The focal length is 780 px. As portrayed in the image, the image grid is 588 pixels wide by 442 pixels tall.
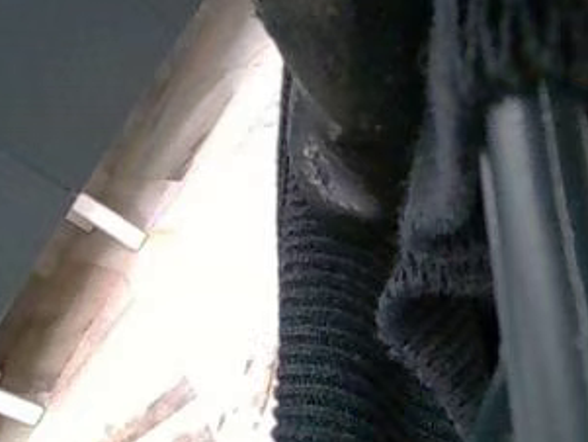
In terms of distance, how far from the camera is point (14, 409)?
58.63 inches

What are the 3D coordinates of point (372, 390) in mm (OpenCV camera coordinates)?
(9, 18, 84)

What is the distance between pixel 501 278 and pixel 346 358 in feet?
0.109

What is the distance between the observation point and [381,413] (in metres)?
0.083

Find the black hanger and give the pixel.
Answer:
[581,429]

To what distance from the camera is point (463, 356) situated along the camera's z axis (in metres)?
0.070

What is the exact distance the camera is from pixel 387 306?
2.85 inches

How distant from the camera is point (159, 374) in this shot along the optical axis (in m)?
1.363

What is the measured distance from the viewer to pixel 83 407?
1.461 meters

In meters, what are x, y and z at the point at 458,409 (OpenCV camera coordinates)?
(0.015, 0.017, 0.070)

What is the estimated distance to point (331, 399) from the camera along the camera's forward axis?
0.084 m

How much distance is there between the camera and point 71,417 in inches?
57.71
